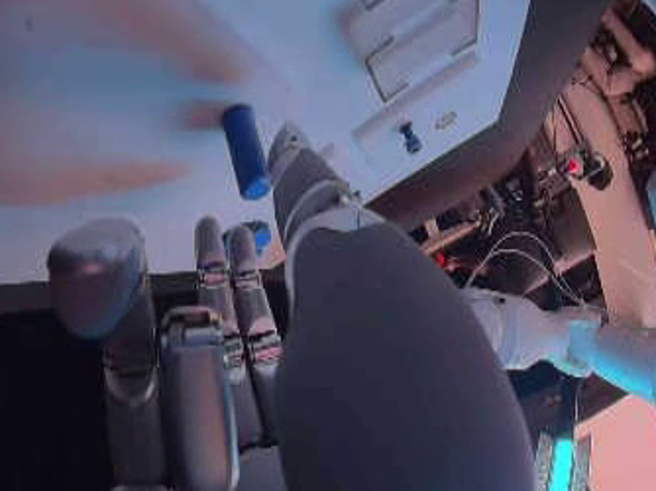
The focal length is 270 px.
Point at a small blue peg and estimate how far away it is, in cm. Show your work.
Location: (246, 150)
Edge pixels: (233, 104), (258, 199)
Size in pixels = √((258 - 233)² + (199 - 104)²) = 98 px
True size ≈ 4.5 cm
Distance = focal length · true size / size in pixels = 270 · 4.5 / 98 = 12.4 cm
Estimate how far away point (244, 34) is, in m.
0.094
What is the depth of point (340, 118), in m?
0.176
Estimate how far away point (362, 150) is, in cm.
21.7
